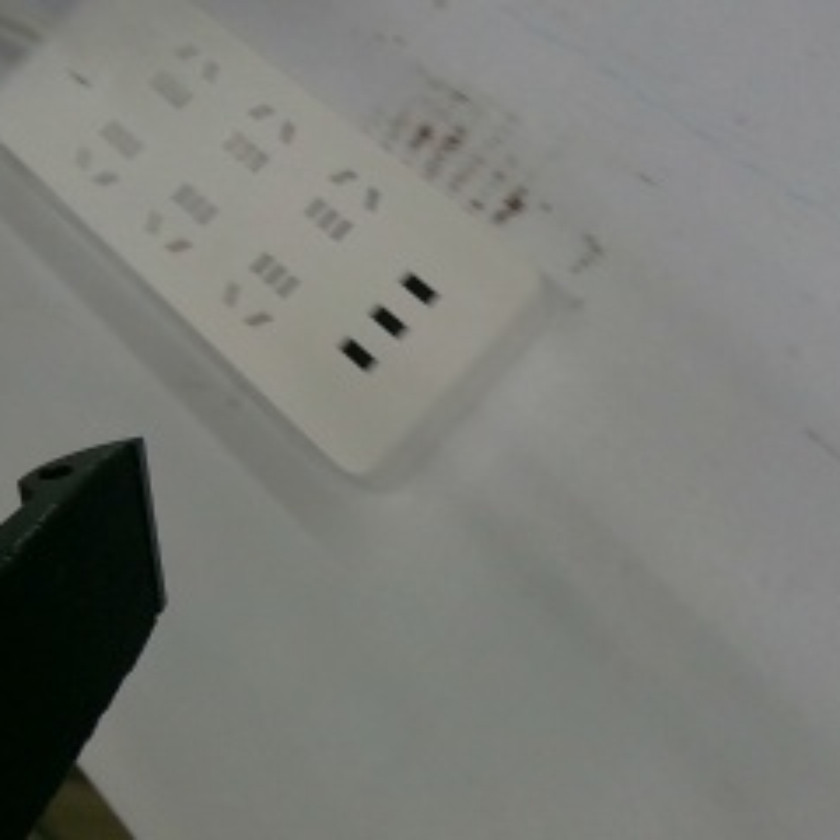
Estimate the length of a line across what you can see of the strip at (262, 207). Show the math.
Real size: about 8.7 cm
Edge pixels: (169, 310), (344, 119)
Size in pixels = sqrt((344 - 169)^2 + (310 - 119)^2) = 259 px
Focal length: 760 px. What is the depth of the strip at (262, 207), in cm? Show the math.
Distance from the camera = focal length * real size / size in pixels = 760 * 8.7 / 259 = 25.5 cm
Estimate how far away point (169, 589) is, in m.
0.256
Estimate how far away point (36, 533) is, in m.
0.073
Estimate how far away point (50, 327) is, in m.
0.290
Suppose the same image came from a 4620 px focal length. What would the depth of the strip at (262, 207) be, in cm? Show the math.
Distance from the camera = focal length * real size / size in pixels = 4620 * 8.7 / 259 = 155.2 cm
